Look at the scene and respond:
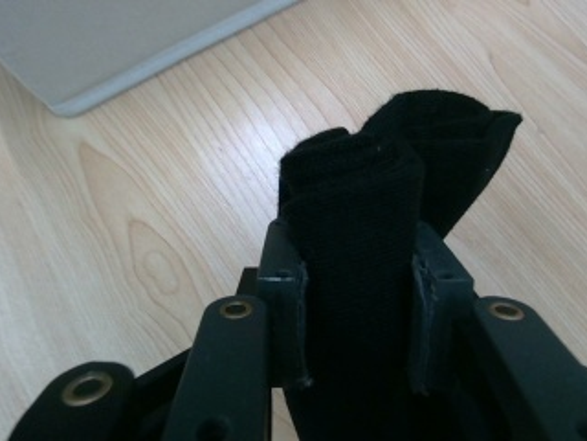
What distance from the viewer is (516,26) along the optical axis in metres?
0.245

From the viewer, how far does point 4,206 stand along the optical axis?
0.701ft

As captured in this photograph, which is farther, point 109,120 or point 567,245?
point 109,120

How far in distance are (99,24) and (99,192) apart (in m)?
0.082

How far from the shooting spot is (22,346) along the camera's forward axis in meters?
0.191

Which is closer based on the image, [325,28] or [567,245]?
[567,245]

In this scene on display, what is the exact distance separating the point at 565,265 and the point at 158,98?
0.783ft

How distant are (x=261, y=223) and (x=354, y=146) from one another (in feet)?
0.407

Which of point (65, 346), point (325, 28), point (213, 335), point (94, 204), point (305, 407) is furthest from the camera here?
point (325, 28)

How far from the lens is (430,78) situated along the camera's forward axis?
0.234 meters

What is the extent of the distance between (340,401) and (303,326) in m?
0.024

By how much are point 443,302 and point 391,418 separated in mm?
36

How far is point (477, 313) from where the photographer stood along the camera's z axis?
69 mm

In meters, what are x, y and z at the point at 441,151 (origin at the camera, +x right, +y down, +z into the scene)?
(0.036, -0.017, 0.096)

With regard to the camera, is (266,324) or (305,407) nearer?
(266,324)

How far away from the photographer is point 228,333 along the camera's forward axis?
0.066m

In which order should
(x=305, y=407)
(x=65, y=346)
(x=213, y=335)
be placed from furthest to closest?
(x=65, y=346) > (x=305, y=407) > (x=213, y=335)

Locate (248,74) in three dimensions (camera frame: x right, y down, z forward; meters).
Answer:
(-0.026, -0.087, 0.238)

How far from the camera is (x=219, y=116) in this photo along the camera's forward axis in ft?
0.751

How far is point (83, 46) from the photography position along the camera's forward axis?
20.1 centimetres

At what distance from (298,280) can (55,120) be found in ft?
0.700

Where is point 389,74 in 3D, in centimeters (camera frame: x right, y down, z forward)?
(5.8, -8.7, 23.5)

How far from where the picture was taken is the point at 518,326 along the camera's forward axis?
0.064m
